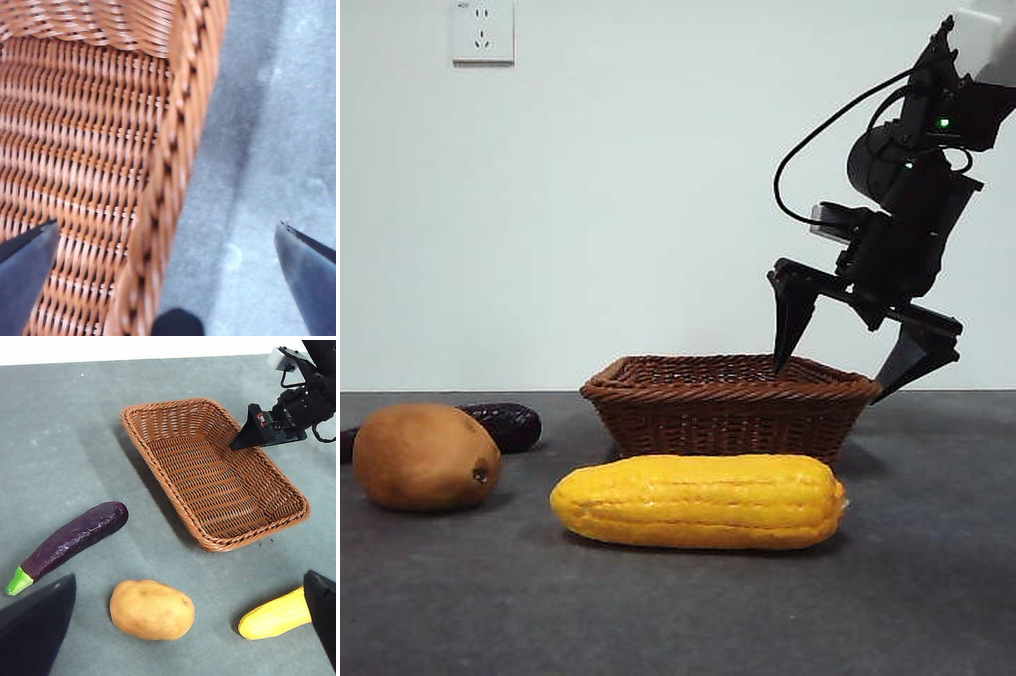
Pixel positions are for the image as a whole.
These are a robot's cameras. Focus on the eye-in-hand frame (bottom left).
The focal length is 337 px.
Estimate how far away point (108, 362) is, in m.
0.733
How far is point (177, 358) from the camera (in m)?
0.820
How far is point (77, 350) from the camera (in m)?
0.686
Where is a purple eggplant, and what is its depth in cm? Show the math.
Pixel: (74, 537)
Edges: (12, 577), (125, 505)
Apparent size = sqrt((125 - 12)^2 + (577 - 505)^2) = 134 px
Actual size: about 15.7 cm
Distance from the camera = focal length * actual size / apparent size = 337 * 15.7 / 134 = 39.5 cm
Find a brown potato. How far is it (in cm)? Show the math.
Pixel: (152, 610)
Edges: (110, 596), (191, 625)
Apparent size = sqrt((191 - 110)^2 + (625 - 596)^2) = 86 px
Actual size: about 9.3 cm
Distance from the camera = focal length * actual size / apparent size = 337 * 9.3 / 86 = 36.4 cm
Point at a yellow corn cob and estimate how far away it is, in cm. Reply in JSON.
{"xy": [275, 615], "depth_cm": 39.9}
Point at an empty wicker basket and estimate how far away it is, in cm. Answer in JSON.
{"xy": [248, 539], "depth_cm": 42.9}
